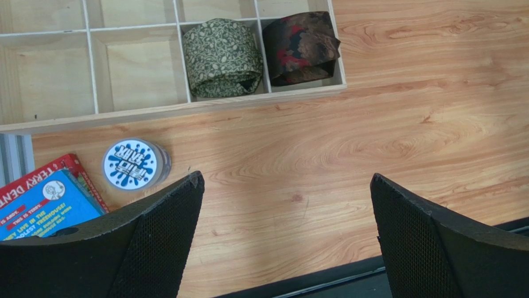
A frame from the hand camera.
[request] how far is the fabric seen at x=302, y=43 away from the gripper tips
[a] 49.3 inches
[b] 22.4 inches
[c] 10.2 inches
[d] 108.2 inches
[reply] [c]
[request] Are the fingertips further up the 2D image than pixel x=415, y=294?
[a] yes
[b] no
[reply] [a]
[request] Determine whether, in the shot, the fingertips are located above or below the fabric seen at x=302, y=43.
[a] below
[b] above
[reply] [a]
